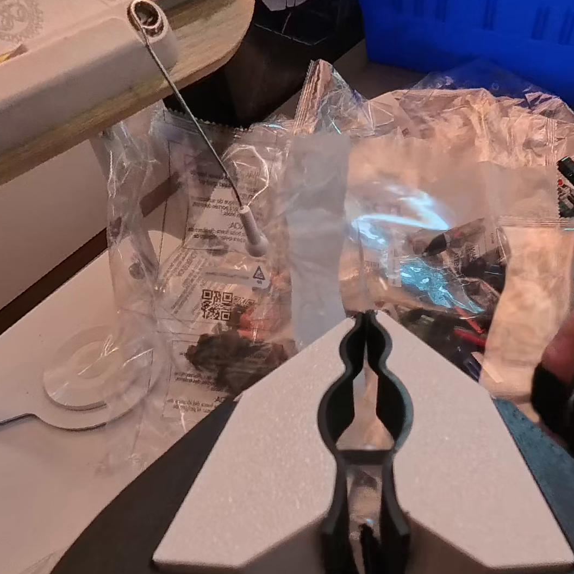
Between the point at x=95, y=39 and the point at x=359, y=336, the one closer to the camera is the point at x=359, y=336.
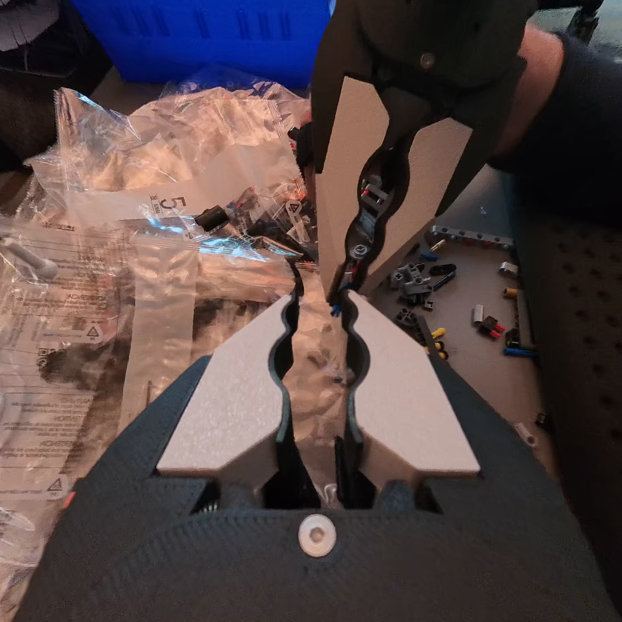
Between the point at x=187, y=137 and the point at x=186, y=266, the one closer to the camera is the point at x=186, y=266.
